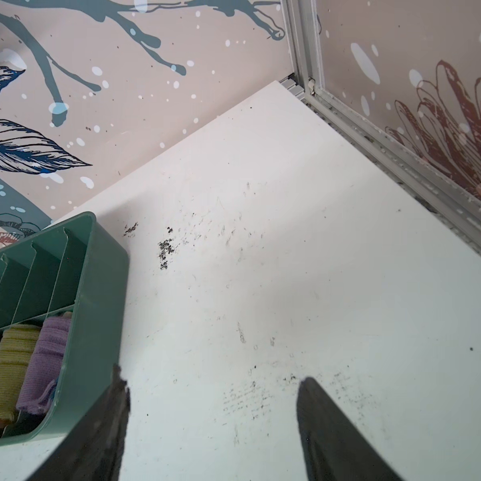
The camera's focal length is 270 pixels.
* **left or right from the jaws to the olive-yellow roll at column 9, row 371:** left
* **the purple roll at column 45, row 362 offset from gripper (L/R) (cm; use signs: + is right):** -16.5
* **the green divider tray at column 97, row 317 offset from gripper (L/R) (cm; use signs: + is right):** -12.7
